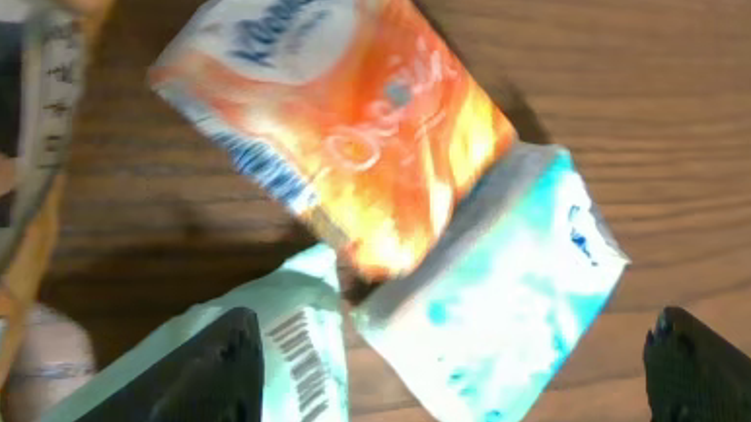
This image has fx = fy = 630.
[request] To line up with the barcode seen at column 292, row 337, does the gripper go right or left?
[reply] left
[request] Is the green packet seen at column 292, row 298 at a distance of more than 9 centimetres from the gripper's fingertips, in a straight line? Answer yes or no.
[reply] no
